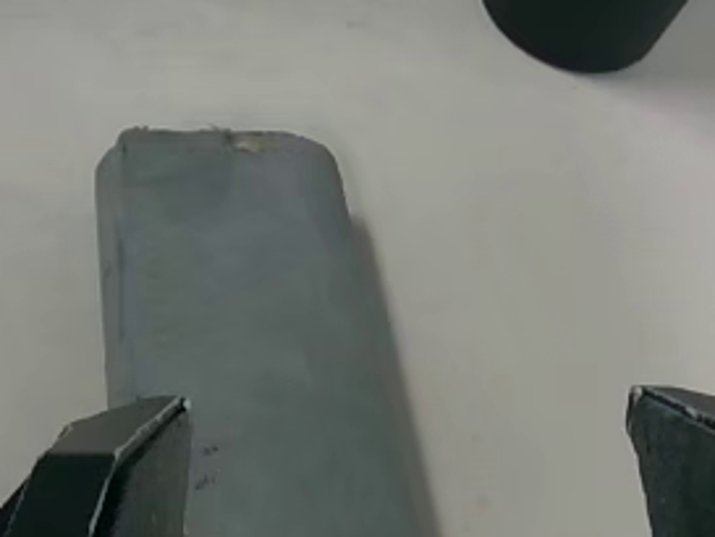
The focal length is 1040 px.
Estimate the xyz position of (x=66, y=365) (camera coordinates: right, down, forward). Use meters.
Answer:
(-0.057, 0.019, 0.200)

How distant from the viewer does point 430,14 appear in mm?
282

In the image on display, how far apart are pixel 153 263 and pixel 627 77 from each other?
0.153 metres

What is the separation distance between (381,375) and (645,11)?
0.124 meters

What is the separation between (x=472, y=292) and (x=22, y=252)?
0.098 m

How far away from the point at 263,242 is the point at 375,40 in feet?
0.280

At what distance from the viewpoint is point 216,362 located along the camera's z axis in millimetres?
190

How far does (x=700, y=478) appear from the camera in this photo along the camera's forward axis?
0.289 feet

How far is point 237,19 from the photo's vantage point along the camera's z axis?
0.261m

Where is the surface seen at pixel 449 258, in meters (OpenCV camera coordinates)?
(0.020, -0.002, 0.236)

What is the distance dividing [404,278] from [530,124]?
0.064m

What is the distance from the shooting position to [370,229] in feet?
0.774

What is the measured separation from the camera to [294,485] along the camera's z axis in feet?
0.594

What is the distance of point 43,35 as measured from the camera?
244 mm

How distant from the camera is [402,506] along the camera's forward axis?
18.5cm

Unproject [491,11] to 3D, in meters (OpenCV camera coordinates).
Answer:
(0.036, -0.069, 0.285)

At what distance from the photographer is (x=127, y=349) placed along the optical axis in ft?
0.610

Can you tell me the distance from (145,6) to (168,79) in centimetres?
2.5
